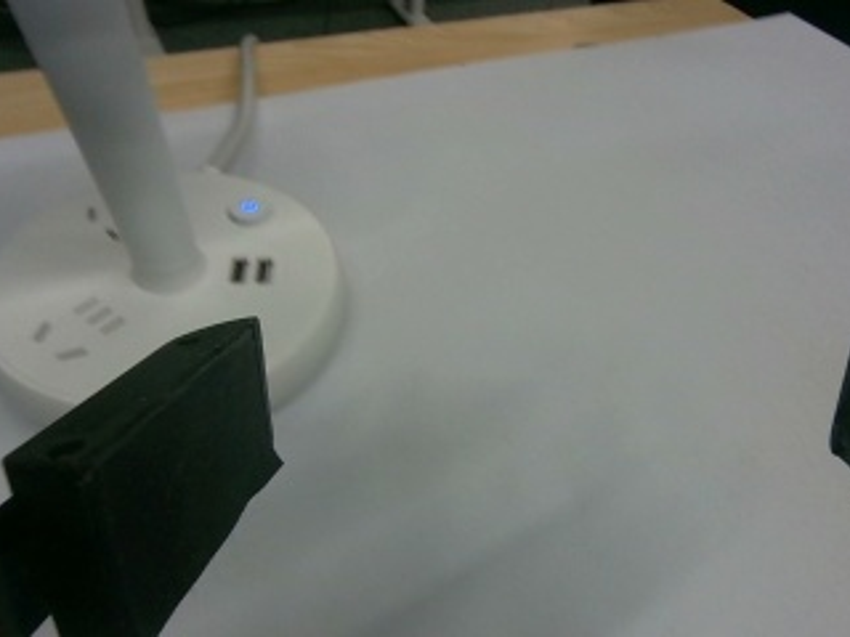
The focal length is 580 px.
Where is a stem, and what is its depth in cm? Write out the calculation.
Position in the image: (118, 147)
Edge pixels: (80, 150), (157, 114)
Apparent size = √((157 - 80)² + (150 - 114)²) = 85 px
True size ≈ 2.3 cm
Depth = focal length · true size / apparent size = 580 · 2.3 / 85 = 15.7 cm
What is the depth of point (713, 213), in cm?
33.7
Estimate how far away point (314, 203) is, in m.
0.281
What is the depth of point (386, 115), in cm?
33.9
